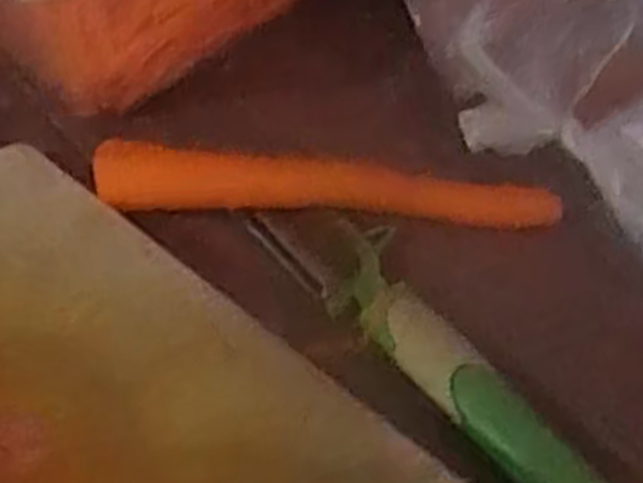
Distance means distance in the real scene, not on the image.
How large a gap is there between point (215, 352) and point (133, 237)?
0.188 feet

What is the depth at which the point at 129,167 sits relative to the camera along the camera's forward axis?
326 millimetres

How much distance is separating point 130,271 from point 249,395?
0.205 feet

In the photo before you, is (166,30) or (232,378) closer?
(232,378)

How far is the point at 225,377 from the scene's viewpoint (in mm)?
266

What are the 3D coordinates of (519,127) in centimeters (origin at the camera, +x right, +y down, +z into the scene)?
(4.6, -2.7, 24.2)

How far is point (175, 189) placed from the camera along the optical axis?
1.067 feet

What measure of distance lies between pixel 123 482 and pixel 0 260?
0.10 metres

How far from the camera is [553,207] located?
1.065ft

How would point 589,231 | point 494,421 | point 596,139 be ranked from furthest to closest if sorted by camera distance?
point 589,231 > point 494,421 > point 596,139

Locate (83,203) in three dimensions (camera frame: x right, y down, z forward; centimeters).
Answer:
(-7.4, -1.2, 32.4)

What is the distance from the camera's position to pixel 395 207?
325 millimetres

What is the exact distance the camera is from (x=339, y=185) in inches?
12.77

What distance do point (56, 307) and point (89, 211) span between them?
0.04 meters

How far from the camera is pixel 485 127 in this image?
0.809 feet

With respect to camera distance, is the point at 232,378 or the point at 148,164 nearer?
the point at 232,378

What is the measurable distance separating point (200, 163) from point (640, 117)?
149 mm

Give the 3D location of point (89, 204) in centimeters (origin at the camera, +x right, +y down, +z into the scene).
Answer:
(-7.2, -1.1, 32.3)

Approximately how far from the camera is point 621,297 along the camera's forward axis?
0.31 meters

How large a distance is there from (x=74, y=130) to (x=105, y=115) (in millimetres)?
13

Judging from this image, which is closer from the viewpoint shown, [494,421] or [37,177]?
[494,421]

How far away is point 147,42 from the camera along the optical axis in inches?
13.68

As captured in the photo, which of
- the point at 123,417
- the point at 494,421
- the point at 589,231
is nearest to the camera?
the point at 123,417
